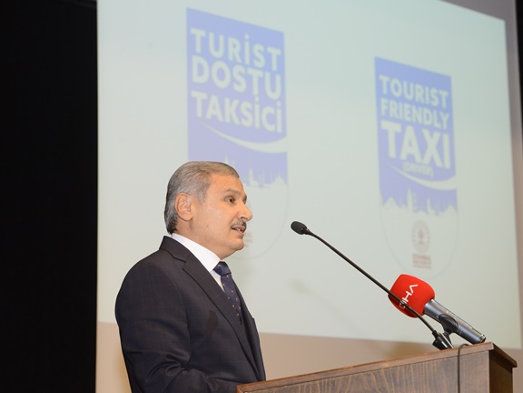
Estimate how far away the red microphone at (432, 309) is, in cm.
375.0
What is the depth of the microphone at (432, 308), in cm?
375.0
